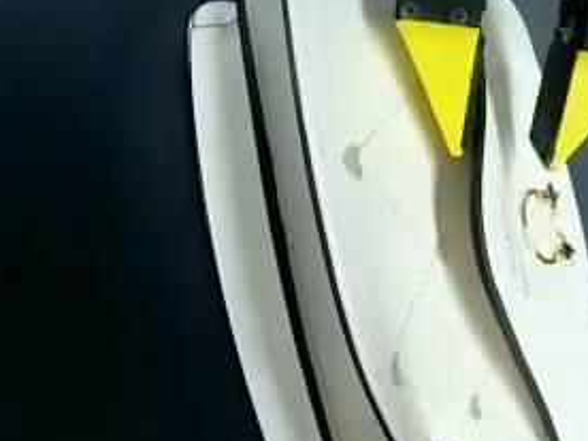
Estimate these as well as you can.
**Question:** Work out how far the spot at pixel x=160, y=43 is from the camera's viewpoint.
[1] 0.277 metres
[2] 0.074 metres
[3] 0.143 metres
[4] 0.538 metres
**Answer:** 3

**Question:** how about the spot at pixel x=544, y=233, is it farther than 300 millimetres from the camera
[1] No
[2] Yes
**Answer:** 1

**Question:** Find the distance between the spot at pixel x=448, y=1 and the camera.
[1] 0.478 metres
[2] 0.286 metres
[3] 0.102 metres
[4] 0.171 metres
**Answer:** 3

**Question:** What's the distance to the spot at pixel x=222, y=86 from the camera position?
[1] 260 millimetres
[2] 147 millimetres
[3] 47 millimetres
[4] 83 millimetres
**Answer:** 2

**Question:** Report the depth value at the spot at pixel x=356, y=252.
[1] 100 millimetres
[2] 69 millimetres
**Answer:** 1

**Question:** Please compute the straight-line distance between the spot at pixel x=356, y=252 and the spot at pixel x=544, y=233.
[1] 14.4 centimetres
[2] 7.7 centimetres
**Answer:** 2

